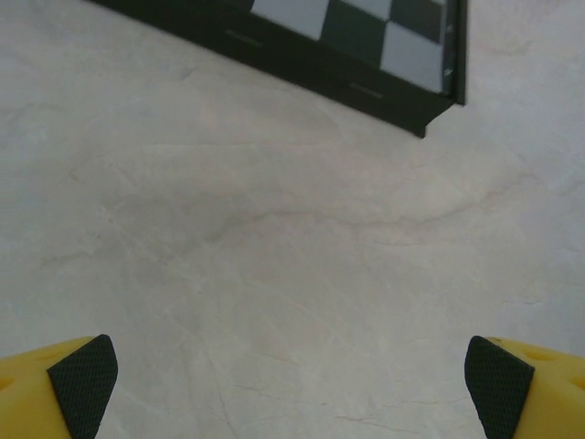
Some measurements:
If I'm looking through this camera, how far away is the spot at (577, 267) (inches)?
The depth is 10.5 inches.
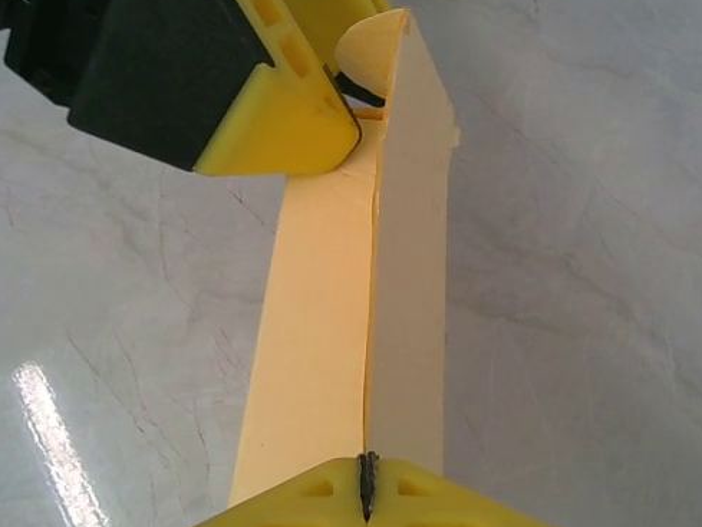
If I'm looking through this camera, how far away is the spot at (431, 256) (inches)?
The depth is 5.7 inches.
